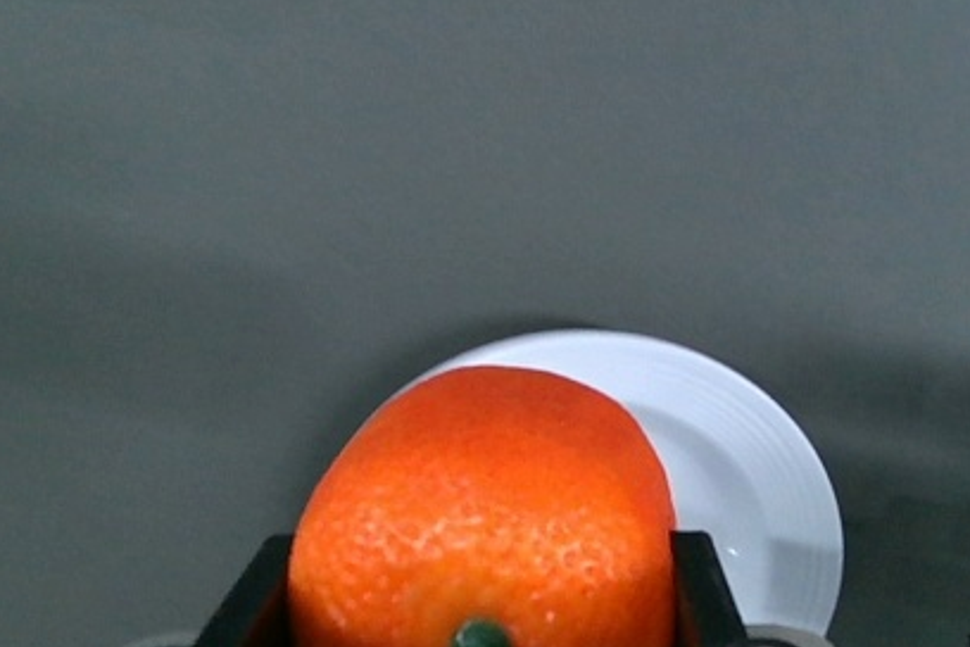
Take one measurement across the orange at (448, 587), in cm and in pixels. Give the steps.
Physical span ≈ 5.8 cm
Opposite edges: (288, 587), (671, 587)
Span in pixels = 671 − 288 = 383 px
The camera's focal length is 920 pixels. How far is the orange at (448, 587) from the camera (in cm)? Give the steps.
Distance from the camera = focal length × physical span / span in pixels = 920 × 5.8 / 383 = 13.9 cm
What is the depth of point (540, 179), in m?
0.379
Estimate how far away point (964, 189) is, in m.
0.389
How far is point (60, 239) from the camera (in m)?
0.375
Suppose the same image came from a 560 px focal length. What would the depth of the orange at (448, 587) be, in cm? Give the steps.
Distance from the camera = focal length × physical span / span in pixels = 560 × 5.8 / 383 = 8.5 cm
